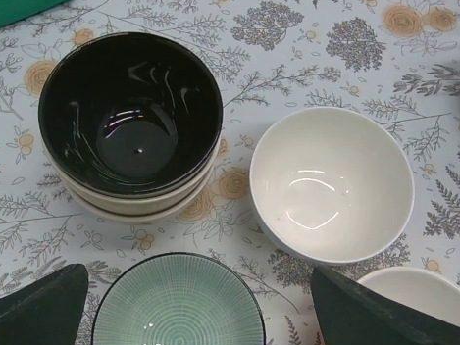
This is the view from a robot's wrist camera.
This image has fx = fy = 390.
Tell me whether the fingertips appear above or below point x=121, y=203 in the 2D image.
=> below
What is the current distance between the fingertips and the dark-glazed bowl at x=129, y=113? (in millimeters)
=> 170 millimeters
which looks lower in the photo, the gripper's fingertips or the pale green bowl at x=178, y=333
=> the pale green bowl at x=178, y=333
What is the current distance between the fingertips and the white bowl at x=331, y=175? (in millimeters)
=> 205 millimeters
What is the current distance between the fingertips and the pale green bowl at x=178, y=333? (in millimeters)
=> 162 millimeters
